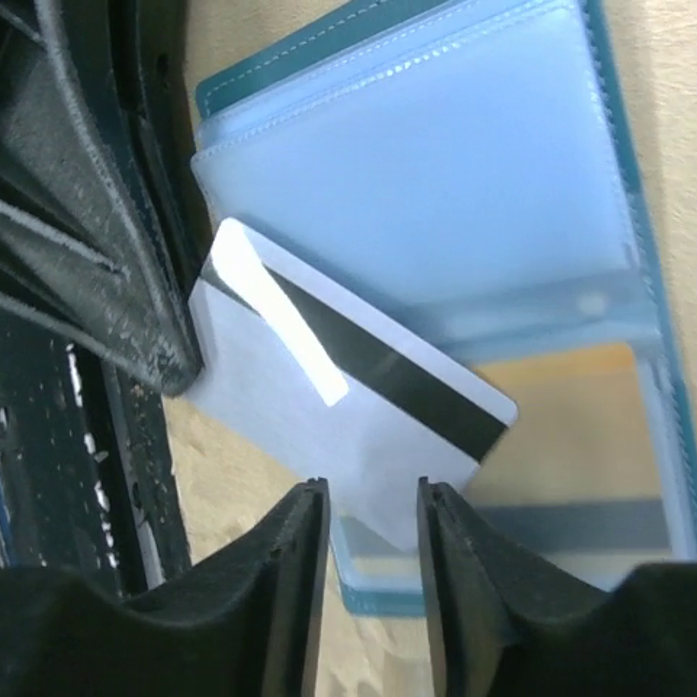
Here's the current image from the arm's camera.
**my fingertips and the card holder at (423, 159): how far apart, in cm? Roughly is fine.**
8

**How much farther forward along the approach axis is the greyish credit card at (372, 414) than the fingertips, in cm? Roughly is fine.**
3

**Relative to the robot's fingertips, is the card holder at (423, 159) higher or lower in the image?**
higher

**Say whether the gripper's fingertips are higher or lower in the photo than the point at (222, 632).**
higher

